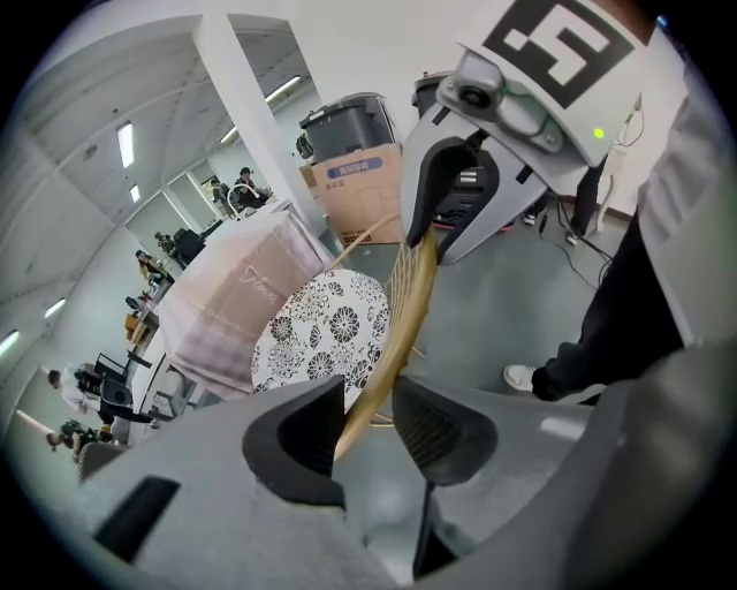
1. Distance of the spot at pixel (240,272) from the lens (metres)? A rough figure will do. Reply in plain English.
Relative to the camera, the spot at pixel (240,272) sits at a depth of 0.45 m.
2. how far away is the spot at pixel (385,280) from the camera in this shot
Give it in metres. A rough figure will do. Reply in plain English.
The camera sees the spot at pixel (385,280) at a depth of 1.13 m.
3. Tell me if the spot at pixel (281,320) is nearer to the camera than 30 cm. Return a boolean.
false
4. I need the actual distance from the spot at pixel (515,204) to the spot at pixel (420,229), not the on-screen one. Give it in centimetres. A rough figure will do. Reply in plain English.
Measured point to point, the spot at pixel (515,204) and the spot at pixel (420,229) are 7 cm apart.
